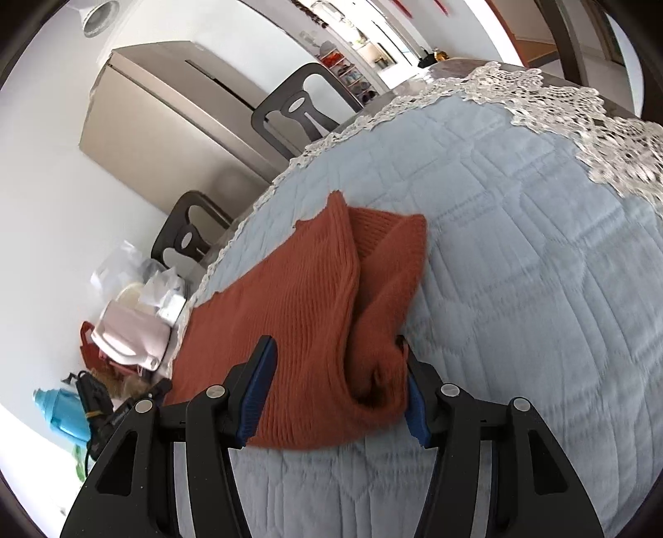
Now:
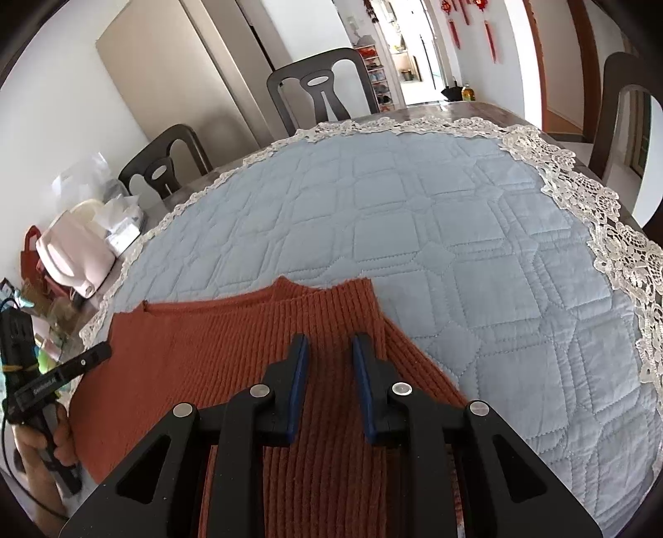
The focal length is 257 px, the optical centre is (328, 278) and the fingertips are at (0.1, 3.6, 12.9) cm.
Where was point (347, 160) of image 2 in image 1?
[334, 172]
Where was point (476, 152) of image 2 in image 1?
[442, 115]
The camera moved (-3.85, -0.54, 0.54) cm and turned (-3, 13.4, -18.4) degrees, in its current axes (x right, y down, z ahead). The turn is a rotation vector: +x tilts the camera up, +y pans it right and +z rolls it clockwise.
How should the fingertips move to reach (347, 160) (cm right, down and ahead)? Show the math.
Match in image 1: (334, 172)
Lens distortion: small
Without the rotation = (334, 172) rotated by (3, -13.4, 18.4) degrees = (310, 153)
Parallax in x = 310 − 347 = -37 px
Pixels from centre = 310 − 328 = -18 px
Depth = (focal length × move right − pixels from centre × move ahead) ÷ parallax = (257 × (-3.85) − (-18) × 0.54) ÷ (-37) = (-989.45 − (-9.72)) ÷ (-37) = -979.73 ÷ (-37) = 26.5 cm
Right of the camera ≈ 2.1 cm
Down from the camera ≈ -13.3 cm
From the fingertips = (right, down, depth) − fingertips = (2.1, -13.3, 26.5) − (0.1, 3.6, 12.9) = (2.0, -16.9, 13.6) cm
Would closing now pinch that exact spot? no
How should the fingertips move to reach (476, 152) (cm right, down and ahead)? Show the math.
Match in image 1: (442, 115)
Lens distortion: large, but it mostly cancels out here
Without the rotation = (442, 115) rotated by (3, -13.4, 18.4) degrees = (422, 145)
Parallax in x = 422 − 476 = -54 px
Pixels from centre = 422 − 328 = 94 px
Depth = (focal length × move right − pixels from centre × move ahead) ÷ parallax = (257 × (-3.85) − 94 × 0.54) ÷ (-54) = (-989.45 − 50.76) ÷ (-54) = -1040.21 ÷ (-54) = 19.3 cm
Right of the camera ≈ 14.1 cm
Down from the camera ≈ -12.0 cm
From the fingertips = (right, down, depth) − fingertips = (14.1, -12.0, 19.3) − (0.1, 3.6, 12.9) = (14.0, -15.6, 6.4) cm
Would closing now pinch that exact spot? no
